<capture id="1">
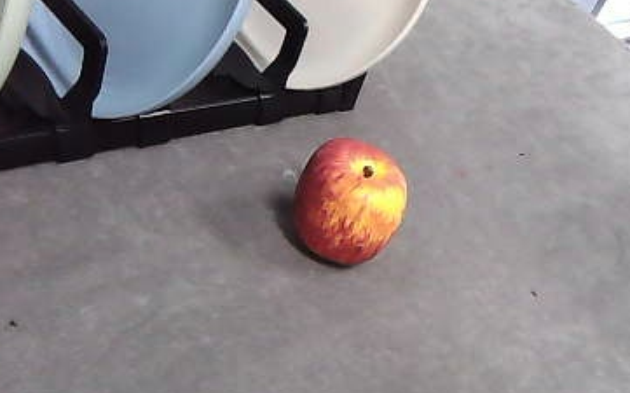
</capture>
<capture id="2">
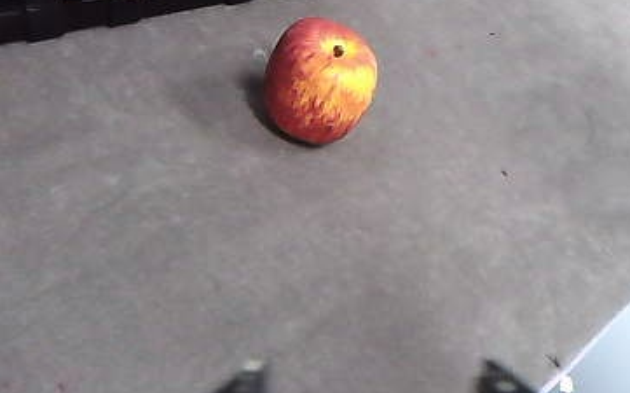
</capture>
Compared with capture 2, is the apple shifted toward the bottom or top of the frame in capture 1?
bottom
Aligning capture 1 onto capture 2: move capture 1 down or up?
up
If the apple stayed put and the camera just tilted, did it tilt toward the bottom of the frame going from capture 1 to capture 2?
yes
